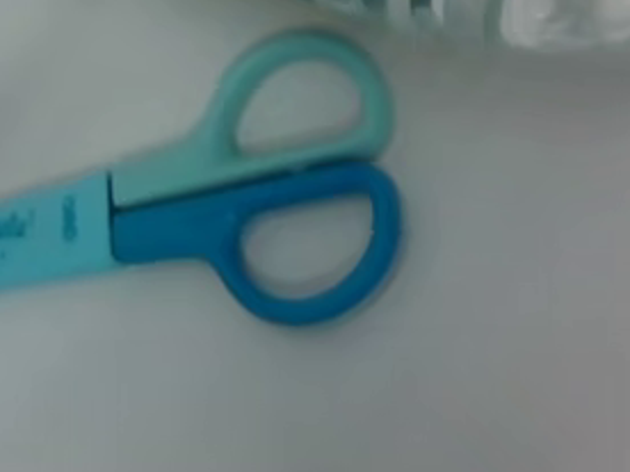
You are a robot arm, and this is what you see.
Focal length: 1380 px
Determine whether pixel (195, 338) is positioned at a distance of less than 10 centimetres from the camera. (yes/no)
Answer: no
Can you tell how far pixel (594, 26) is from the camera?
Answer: 19.3 centimetres
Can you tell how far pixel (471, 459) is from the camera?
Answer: 22.1 centimetres
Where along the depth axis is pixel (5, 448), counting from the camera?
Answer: 25.7 centimetres
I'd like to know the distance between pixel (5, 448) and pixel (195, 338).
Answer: 4.4 centimetres
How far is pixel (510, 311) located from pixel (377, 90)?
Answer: 4.5 centimetres
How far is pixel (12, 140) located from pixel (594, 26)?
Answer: 12.8 centimetres
